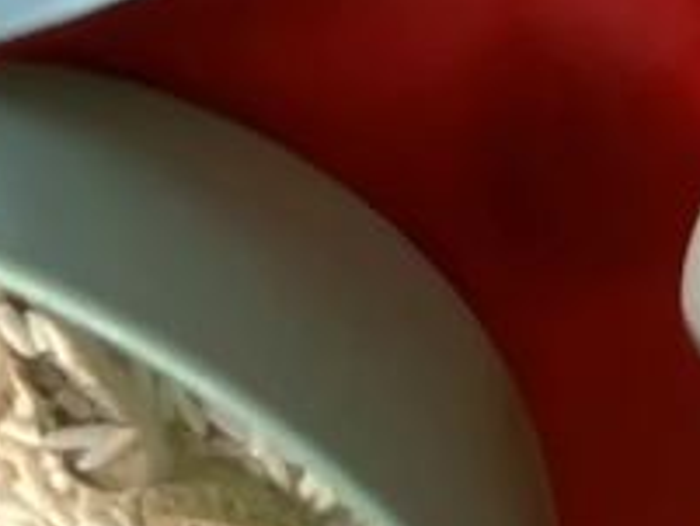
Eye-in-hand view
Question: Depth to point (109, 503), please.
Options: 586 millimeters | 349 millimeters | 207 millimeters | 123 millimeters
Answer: 123 millimeters

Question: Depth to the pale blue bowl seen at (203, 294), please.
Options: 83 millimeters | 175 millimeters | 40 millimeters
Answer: 83 millimeters

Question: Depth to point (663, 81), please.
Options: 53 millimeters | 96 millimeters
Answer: 96 millimeters

